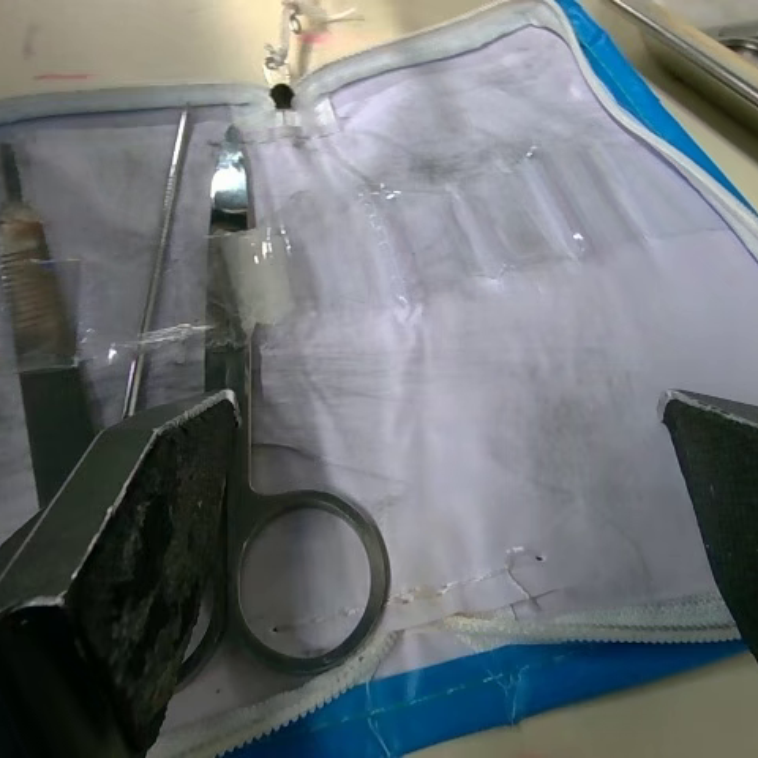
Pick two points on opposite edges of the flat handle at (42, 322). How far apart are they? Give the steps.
True span ≈ 1.0 cm
Edge pixels: (12, 327), (68, 318)
Span in pixels = √((68 − 12)² + (327 − 318)²) = 57 px
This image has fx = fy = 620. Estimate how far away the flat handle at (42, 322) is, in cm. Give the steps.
Distance = focal length × true span ÷ span in pixels = 620 × 1.0 ÷ 57 = 10.9 cm
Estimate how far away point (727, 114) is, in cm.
17.2
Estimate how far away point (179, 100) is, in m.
0.162
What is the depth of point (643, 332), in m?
0.115
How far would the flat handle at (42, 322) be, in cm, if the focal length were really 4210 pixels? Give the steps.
Distance = focal length × true span ÷ span in pixels = 4210 × 1.0 ÷ 57 = 73.9 cm
